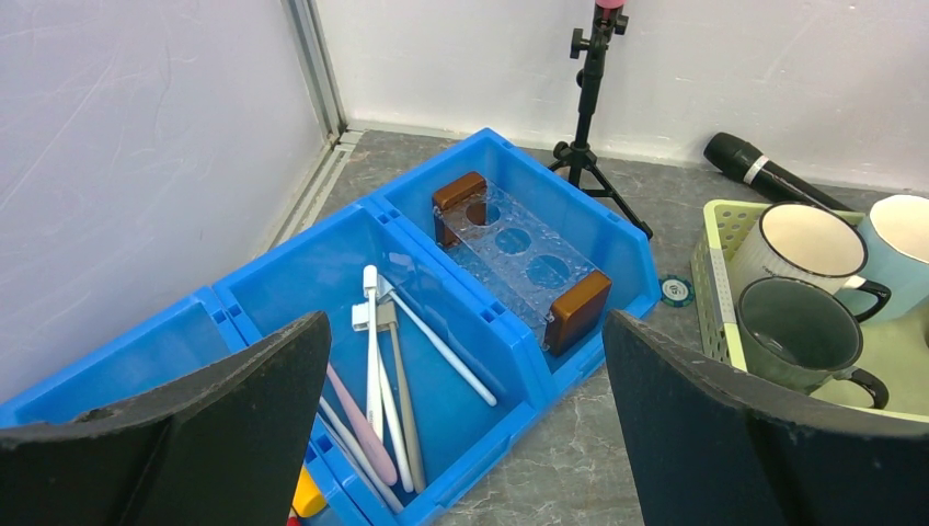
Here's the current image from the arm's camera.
Question: distance from fingertips to the blue bin located at x=301, y=279, in mm?
Answer: approx. 321 mm

